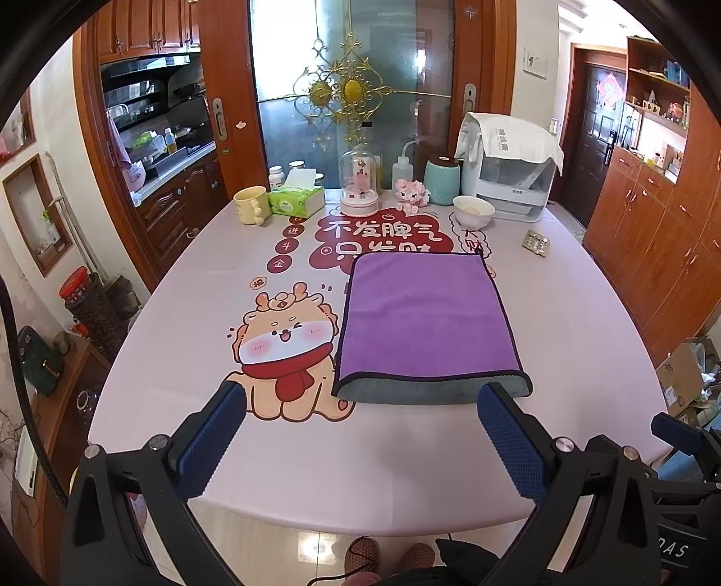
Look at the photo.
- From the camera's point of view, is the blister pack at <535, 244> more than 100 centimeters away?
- No
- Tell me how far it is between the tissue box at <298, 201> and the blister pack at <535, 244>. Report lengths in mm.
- 647 millimeters
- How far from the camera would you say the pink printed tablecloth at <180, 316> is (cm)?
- 48.1 centimeters
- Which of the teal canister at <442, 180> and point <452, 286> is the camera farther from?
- The teal canister at <442, 180>
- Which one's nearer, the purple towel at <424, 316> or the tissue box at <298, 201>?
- The purple towel
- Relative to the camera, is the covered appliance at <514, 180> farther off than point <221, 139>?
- No
